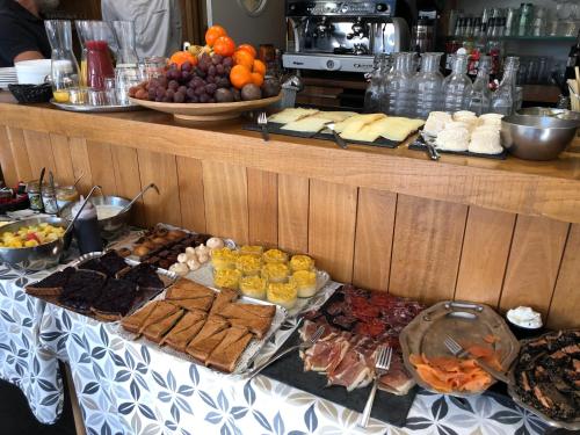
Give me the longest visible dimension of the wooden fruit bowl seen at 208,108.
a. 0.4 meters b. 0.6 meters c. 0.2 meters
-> a
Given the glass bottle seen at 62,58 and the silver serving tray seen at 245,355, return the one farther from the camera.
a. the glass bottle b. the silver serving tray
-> a
